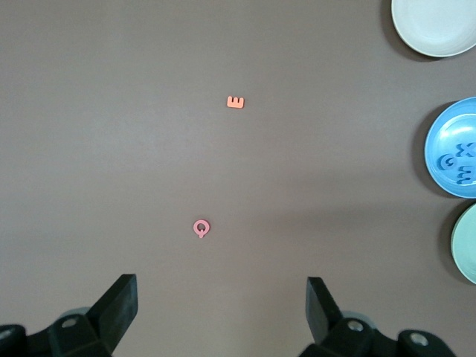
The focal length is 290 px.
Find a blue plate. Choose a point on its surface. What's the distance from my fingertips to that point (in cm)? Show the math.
Where the fingertips would meet: pixel (222, 290), depth ≈ 16.4 cm
Blue plate: pixel (450, 145), depth ≈ 57.7 cm
Ahead = object depth - fingertip depth = 57.7 - 16.4 = 41.3 cm
Right of the fingertips ≈ 43.5 cm
Down from the fingertips ≈ -13.6 cm
Total distance = √(ahead² + right² + down²) = √(41.3² + 43.5² + (-13.6)²) = 61.5 cm
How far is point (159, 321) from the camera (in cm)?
63.5
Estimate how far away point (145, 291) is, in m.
0.628
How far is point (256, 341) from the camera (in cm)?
63.5
